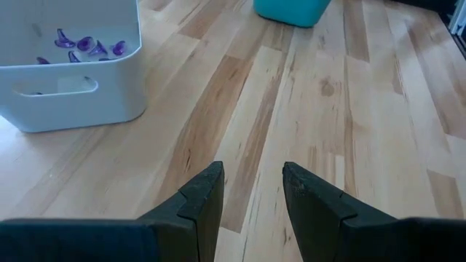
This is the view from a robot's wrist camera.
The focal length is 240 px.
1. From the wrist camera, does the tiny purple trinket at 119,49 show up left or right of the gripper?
Left
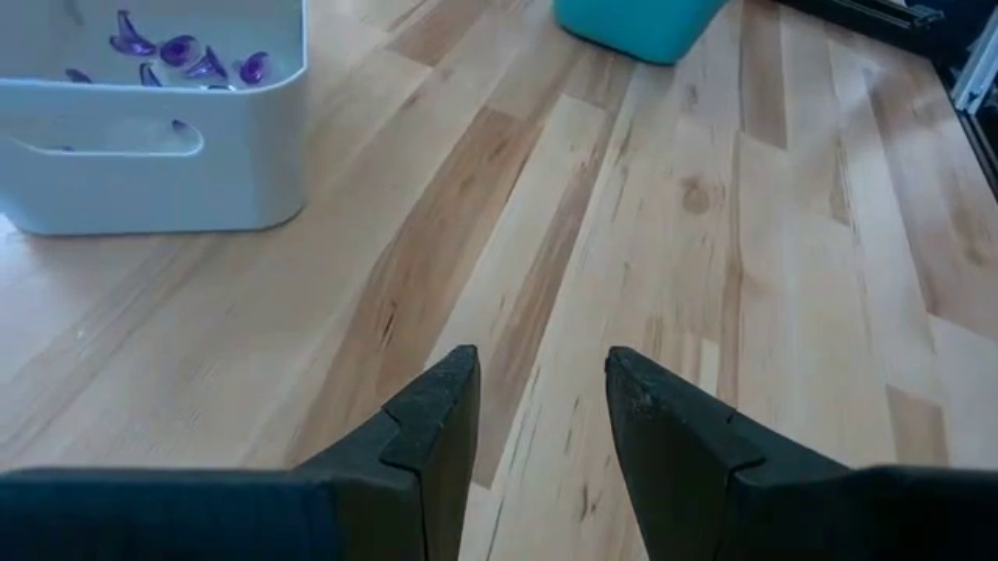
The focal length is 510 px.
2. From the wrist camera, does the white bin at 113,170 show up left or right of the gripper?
Left
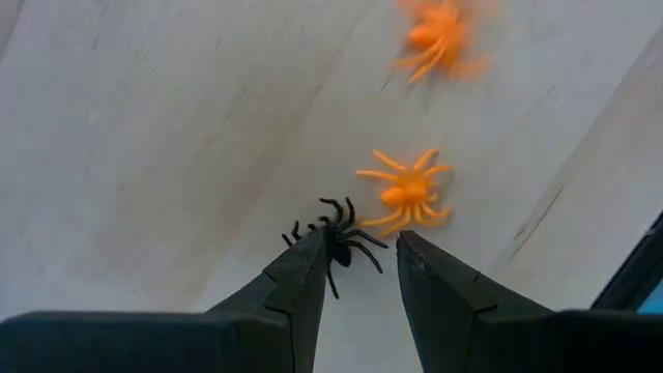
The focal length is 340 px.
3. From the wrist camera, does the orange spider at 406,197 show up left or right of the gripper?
Right
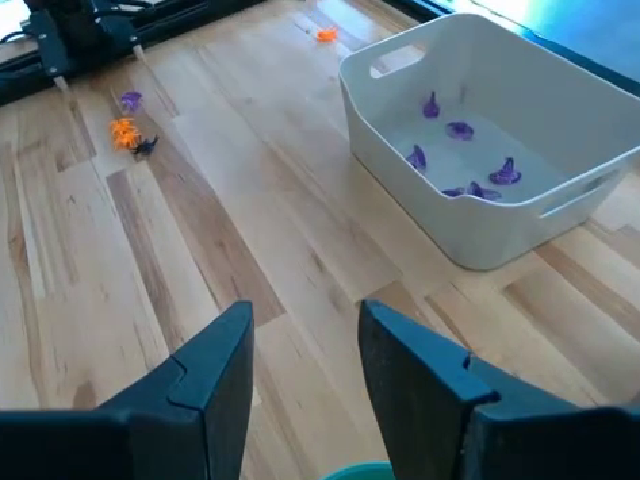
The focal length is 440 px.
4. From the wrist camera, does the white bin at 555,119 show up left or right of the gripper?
Right
